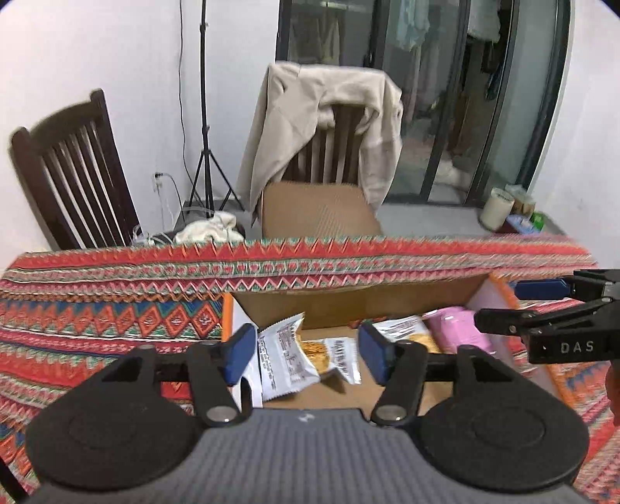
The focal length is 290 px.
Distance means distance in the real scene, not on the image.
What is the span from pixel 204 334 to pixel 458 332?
29.6cm

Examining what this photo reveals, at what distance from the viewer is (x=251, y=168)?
103.4 cm

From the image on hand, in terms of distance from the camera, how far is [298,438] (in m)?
0.05

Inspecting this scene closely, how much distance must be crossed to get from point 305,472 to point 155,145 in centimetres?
133.6

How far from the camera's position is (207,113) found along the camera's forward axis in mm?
1295

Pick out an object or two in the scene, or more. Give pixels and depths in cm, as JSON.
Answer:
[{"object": "red zigzag tablecloth", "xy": [97, 317], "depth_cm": 29.9}, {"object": "dark wooden chair", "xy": [73, 170], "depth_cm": 52.9}, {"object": "pink packet", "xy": [458, 330], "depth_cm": 30.5}, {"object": "open cardboard box", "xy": [348, 300], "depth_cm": 30.5}, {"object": "beige jacket", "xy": [296, 113], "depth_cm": 88.2}, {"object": "tripod", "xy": [208, 173], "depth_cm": 149.1}]

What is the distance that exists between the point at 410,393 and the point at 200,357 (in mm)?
66

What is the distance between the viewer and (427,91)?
1782 mm

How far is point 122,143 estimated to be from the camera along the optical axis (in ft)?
2.63

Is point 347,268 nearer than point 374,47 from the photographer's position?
Yes

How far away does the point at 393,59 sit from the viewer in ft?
5.58

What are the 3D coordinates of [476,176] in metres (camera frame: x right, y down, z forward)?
(1.379, -0.676, 2.023)

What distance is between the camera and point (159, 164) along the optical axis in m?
1.16

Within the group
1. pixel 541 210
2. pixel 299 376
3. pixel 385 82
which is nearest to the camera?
pixel 299 376

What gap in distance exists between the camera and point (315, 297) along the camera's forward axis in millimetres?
294

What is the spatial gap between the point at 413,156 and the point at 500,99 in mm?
872

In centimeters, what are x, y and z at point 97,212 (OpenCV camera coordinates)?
(-59.0, -13.0, 64.8)

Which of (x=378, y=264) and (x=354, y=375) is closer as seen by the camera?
(x=354, y=375)
